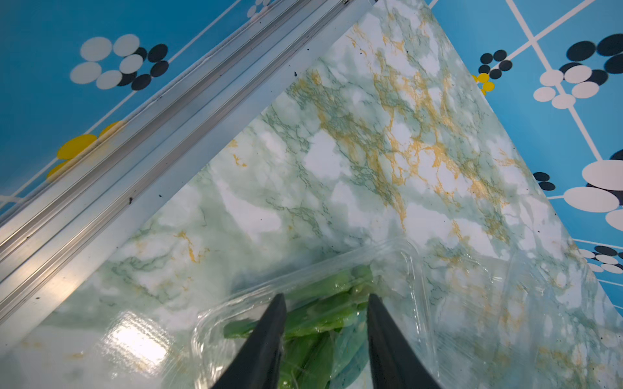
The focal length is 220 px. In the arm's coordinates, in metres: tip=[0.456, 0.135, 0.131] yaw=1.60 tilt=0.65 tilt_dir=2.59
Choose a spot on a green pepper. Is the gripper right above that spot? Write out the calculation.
Green pepper: pixel (314, 377)
Where the gripper would land: (272, 248)
Error right in the image ≈ 0.029 m
Error up in the image ≈ -0.095 m
Image right, in the arm's axes = (cos(yaw), sin(yaw)) = (cos(1.60), sin(1.60)) = (-0.029, 1.000)
Image up, in the arm's axes = (-sin(yaw), cos(yaw)) = (-1.000, -0.029)
Move = error right × image right + error up × image up = 0.029 × (-0.029, 1.000) + (-0.095) × (-1.000, -0.029) = (0.094, 0.032) m
Target = tip + move = (0.456, 0.135) + (0.094, 0.032) = (0.550, 0.167) m
Length of the move = √(0.094² + 0.032²) = 0.099 m
Lined up (within 0.02 m)? 0.099 ≥ 0.02, so no
